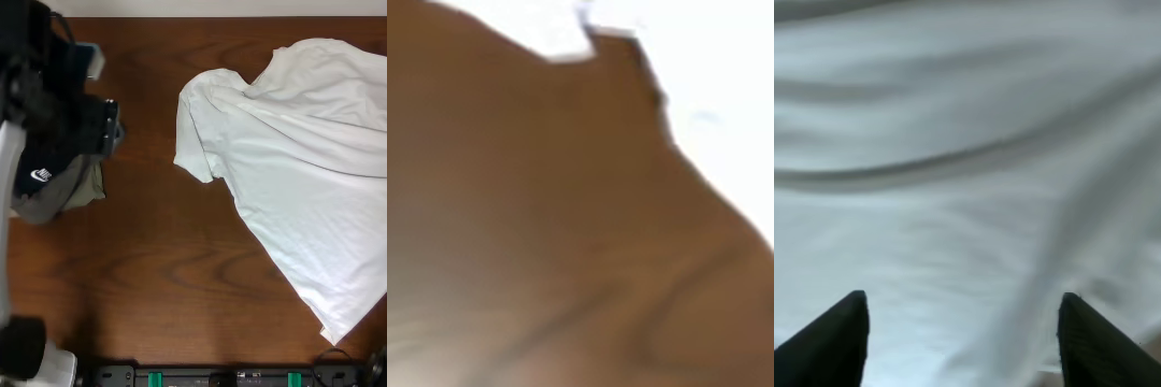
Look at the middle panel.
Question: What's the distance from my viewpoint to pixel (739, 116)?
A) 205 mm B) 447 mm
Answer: B

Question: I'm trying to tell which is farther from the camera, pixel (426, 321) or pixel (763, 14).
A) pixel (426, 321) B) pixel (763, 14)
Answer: B

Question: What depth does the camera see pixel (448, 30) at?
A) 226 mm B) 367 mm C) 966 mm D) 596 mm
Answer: B

